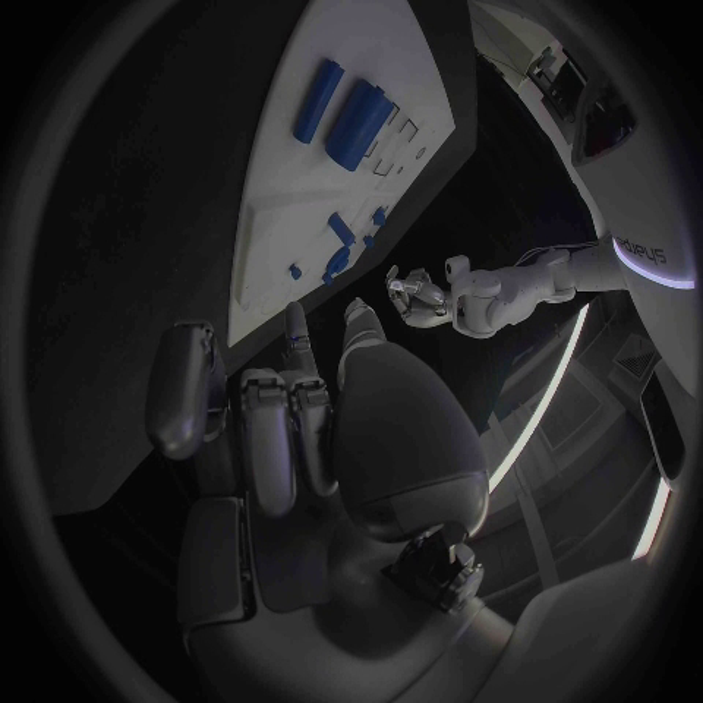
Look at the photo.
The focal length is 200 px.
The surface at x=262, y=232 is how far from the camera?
Maybe 152 mm.
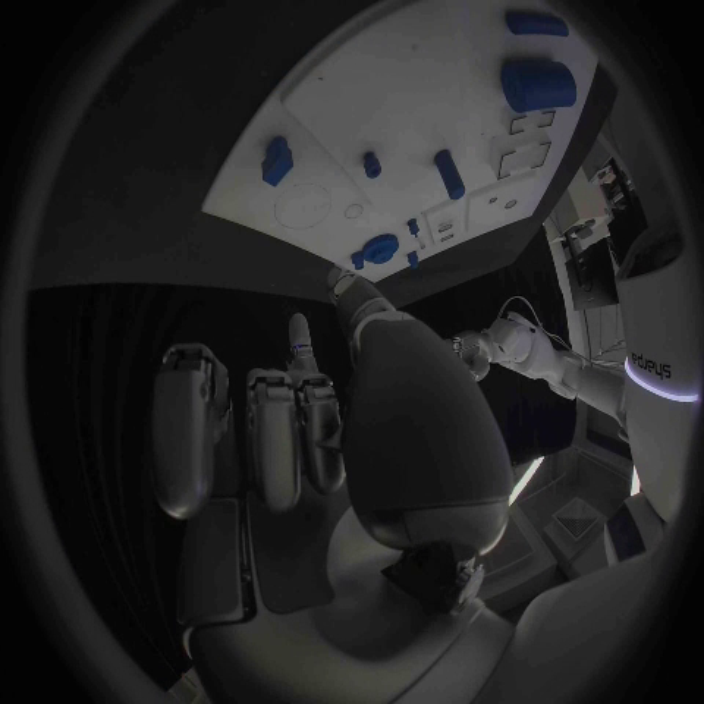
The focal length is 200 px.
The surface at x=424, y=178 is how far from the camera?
Maybe 167 mm.
